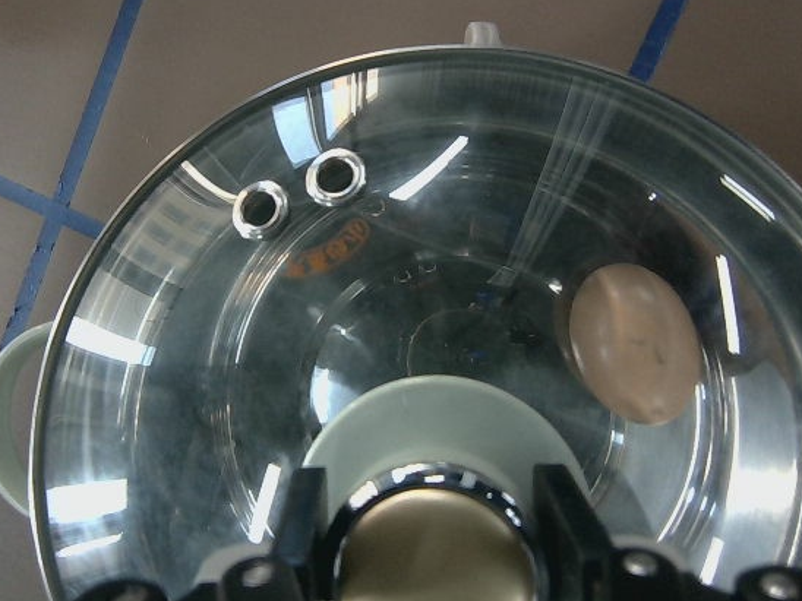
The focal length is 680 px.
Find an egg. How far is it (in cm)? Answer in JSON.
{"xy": [637, 344], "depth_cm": 23.2}
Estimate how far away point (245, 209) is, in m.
0.212
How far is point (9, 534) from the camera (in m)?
0.370
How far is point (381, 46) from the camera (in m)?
0.321
